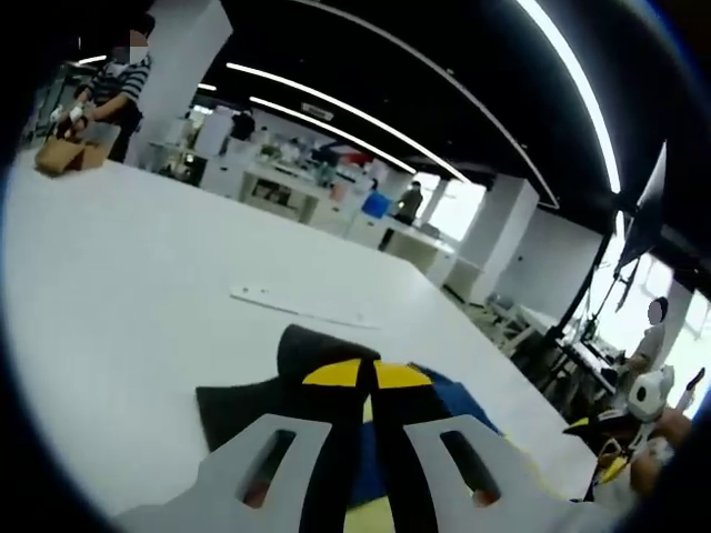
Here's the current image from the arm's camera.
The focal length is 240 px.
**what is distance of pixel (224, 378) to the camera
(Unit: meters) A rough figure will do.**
0.2 m.

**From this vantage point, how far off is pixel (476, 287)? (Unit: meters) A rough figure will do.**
3.7 m.

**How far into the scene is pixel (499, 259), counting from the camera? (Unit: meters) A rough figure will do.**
3.8 m.

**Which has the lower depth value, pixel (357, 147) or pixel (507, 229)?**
Pixel (507, 229).

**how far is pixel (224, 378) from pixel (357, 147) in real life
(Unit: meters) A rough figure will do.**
6.4 m.

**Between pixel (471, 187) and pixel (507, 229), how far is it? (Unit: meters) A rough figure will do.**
1.9 m.

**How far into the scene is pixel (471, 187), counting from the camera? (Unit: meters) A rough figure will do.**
5.0 m.

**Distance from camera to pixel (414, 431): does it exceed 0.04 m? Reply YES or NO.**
YES.

